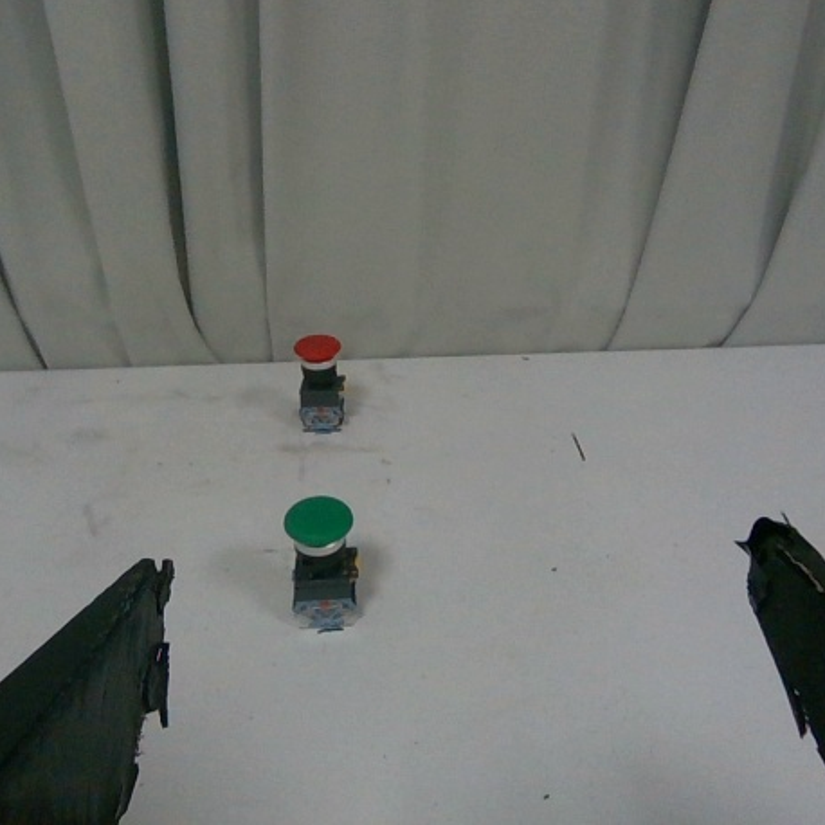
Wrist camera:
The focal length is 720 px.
The cap at (321, 519): nearer than 200 millimetres to the end effector's fingertips?
No
